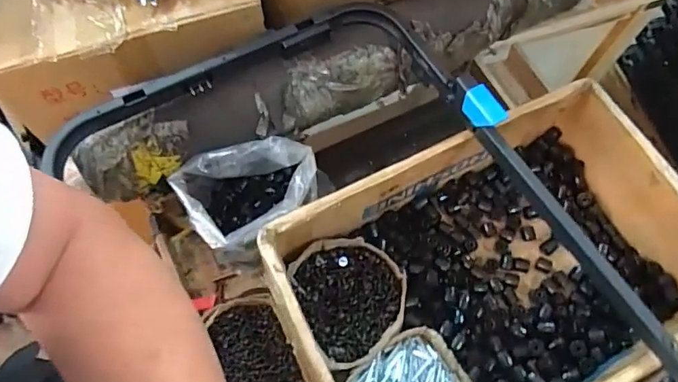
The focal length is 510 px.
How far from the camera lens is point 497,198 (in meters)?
0.812

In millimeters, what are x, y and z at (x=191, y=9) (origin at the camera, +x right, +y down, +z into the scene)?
(-189, -233, 649)

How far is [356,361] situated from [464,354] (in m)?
0.162

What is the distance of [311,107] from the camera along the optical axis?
28.14 inches

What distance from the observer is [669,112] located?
163.6 cm

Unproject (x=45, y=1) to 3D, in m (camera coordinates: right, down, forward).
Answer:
(-0.370, -0.240, 0.650)

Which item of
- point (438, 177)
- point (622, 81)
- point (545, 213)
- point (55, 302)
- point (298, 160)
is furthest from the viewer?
point (622, 81)

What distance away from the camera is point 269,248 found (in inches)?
23.88

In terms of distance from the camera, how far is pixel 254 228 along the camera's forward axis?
66.1 cm

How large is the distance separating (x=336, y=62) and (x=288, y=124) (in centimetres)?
10.8

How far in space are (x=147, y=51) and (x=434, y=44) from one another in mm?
395

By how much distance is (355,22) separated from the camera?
0.713 m

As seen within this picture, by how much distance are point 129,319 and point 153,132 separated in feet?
1.232

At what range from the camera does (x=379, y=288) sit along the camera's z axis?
27.66 inches

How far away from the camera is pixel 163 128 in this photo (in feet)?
2.166

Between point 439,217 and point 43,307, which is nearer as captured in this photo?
point 43,307

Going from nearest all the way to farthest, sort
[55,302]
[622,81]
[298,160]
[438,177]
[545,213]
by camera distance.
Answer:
[55,302] < [545,213] < [298,160] < [438,177] < [622,81]

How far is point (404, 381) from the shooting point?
0.659 meters

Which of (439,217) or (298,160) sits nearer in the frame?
(298,160)

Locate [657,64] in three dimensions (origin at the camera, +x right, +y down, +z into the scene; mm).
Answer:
(1008, -402, 1555)

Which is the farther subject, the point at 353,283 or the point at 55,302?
the point at 353,283

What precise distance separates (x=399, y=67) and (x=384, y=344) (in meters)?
0.377

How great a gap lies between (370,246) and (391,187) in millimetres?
94
